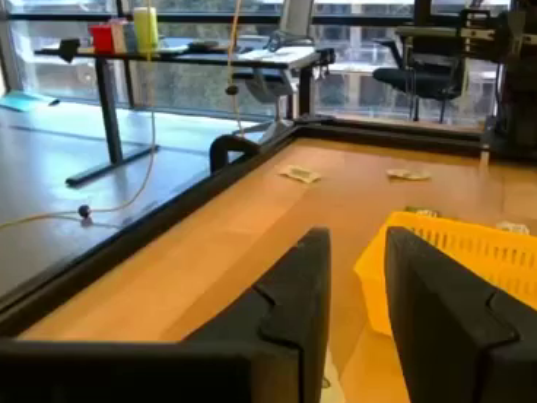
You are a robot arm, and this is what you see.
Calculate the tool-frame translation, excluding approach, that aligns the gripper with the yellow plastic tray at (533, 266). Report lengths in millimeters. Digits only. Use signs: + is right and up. [+177, -154]
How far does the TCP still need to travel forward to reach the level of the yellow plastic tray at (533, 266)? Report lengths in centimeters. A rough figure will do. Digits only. 24
